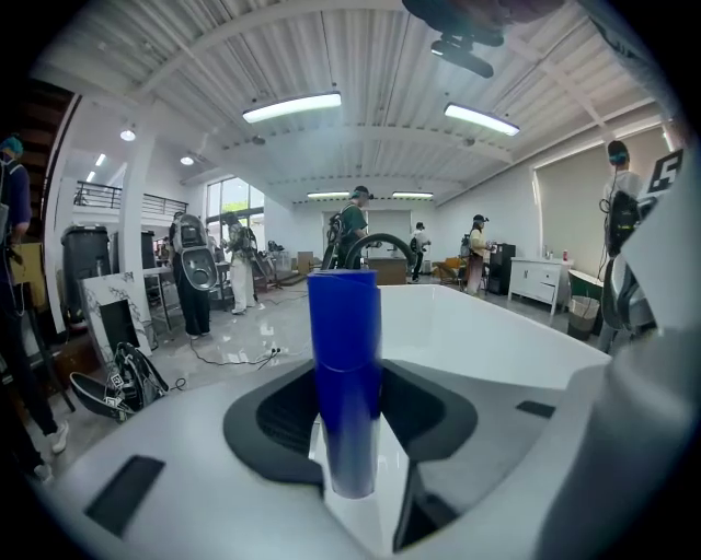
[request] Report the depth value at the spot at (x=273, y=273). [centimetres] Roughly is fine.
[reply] 417 cm.
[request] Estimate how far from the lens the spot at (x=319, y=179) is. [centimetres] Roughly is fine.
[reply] 424 cm.
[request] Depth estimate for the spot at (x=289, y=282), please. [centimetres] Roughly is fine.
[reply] 473 cm.
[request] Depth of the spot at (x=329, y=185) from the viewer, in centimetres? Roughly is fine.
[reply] 442 cm.
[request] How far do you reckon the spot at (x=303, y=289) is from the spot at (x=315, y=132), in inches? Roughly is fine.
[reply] 132 in.
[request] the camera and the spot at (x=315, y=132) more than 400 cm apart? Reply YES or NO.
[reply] NO.
